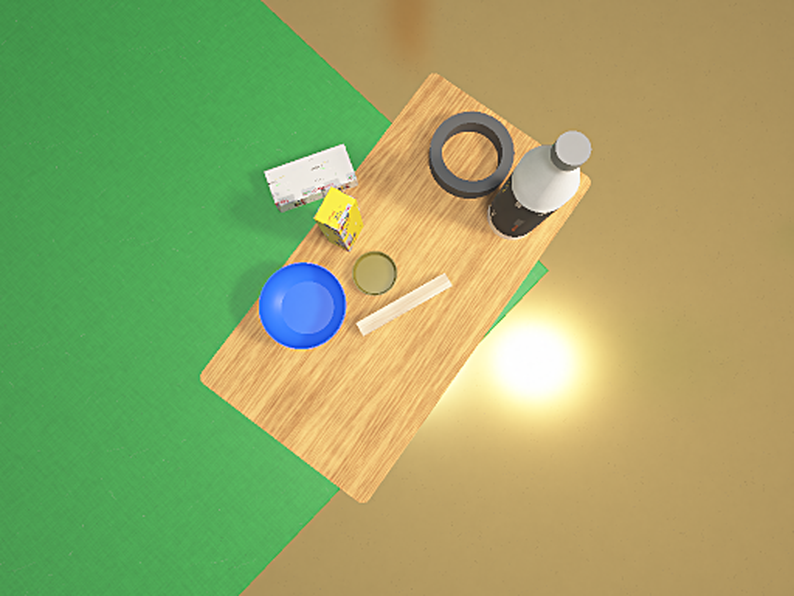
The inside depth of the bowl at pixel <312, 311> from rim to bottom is 3.0 cm.
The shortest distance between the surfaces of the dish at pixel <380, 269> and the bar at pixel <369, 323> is 1.5 cm.
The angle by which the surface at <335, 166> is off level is 0 deg.
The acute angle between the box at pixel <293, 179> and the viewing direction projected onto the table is 69 deg.
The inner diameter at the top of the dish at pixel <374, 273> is 5.4 cm.
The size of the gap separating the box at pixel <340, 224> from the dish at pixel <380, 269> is 1.5 cm.
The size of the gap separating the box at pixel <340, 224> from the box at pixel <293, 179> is 3.1 cm.
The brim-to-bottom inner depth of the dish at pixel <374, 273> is 0.8 cm.
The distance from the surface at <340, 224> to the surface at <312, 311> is 13.9 cm.
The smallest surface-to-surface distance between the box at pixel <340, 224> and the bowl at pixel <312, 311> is 3.5 cm.
